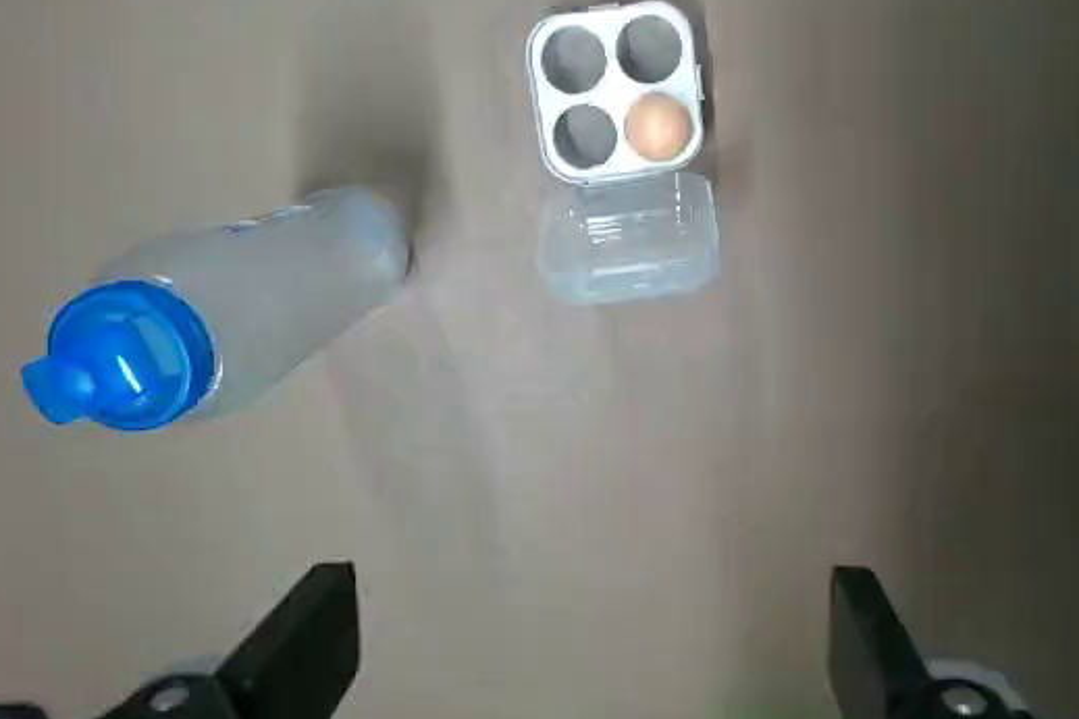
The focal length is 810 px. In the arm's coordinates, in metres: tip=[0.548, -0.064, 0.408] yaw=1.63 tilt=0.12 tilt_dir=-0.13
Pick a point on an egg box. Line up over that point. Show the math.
Egg box: at (620, 90)
Where the gripper would land: (646, 286)
Gap right in the picture ≈ -0.019 m
Gap up in the picture ≈ 0.103 m
Picture right, in the arm's axes = (cos(yaw), sin(yaw)) = (cos(1.63), sin(1.63)) = (-0.059, 0.998)
Picture up, in the arm's axes = (-sin(yaw), cos(yaw)) = (-0.998, -0.059)
Move = gap right · picture right + gap up · picture up = -0.019 · (-0.059, 0.998) + 0.103 · (-0.998, -0.059) = (-0.102, -0.025) m
New position = tip + move = (0.548, -0.064) + (-0.102, -0.025) = (0.446, -0.089) m
Length of the move = √((-0.102)² + (-0.025)²) = 0.105 m
Lined up before the move (within 0.02 m)? 0.105 ≥ 0.02, so no
